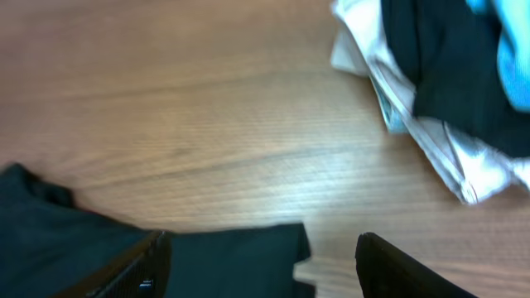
Moving forward 24 centimeters along where it's aimed, does the hand stay short of the fabric at [517, 86]? Return a boolean. False
Moving forward 29 centimeters along where it's aimed, does the hand stay short of the black cloth at [442, 38]? Return a boolean. False
Give the horizontal offset in the image from the fingertips to the black cloth at [442, 38]. In centimeters, please. 13 centimeters right or so.
Quick one: is the fabric at [517, 86] leftward of the tool tip? Return a boolean. False
What up/down adjustment of the end effector, in its own frame, centers it on the black cloth at [442, 38]? In centimeters, please. Looks like 6 centimeters up.
